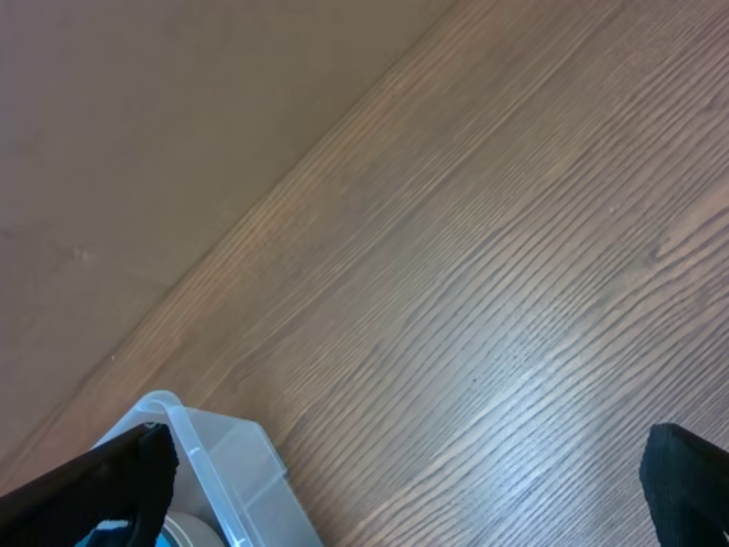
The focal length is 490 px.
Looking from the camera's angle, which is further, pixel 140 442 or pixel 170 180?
pixel 170 180

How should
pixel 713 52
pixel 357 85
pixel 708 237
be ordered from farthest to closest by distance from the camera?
1. pixel 357 85
2. pixel 713 52
3. pixel 708 237

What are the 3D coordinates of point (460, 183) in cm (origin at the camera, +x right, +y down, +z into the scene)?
(10.3, -9.6, 51.9)

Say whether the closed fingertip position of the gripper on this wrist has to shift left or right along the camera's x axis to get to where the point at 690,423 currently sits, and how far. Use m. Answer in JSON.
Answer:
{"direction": "right", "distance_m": 0.251}

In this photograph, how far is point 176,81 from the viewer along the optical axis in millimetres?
475

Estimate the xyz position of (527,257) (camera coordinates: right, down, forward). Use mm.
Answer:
(158, -15, 464)

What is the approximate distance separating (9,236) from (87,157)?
10.7cm

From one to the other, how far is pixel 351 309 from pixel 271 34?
289mm

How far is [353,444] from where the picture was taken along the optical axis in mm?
487

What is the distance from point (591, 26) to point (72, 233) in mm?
585

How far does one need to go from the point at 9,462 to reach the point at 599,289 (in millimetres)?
769

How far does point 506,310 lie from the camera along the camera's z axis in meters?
0.459

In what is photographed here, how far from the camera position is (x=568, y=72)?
1.645 feet

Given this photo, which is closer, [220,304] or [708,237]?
[708,237]

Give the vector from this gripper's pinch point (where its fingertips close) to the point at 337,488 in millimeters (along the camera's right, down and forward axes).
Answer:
(-32, 174, 386)

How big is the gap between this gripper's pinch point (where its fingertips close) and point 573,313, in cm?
38.3

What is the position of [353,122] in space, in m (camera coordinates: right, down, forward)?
(-0.013, -0.186, 0.607)

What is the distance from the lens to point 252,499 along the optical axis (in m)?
0.419

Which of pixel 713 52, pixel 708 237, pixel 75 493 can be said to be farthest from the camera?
pixel 713 52

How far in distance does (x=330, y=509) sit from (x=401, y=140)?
39.9 centimetres

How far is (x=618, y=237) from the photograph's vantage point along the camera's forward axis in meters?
0.433

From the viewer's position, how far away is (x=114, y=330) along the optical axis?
652mm

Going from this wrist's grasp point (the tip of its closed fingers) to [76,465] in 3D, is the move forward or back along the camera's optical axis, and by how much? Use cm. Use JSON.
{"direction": "back", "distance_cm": 1.7}

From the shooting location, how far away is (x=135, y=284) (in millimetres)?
619

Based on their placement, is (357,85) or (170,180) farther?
(357,85)

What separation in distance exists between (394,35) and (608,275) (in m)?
0.369

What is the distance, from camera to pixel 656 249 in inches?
16.36
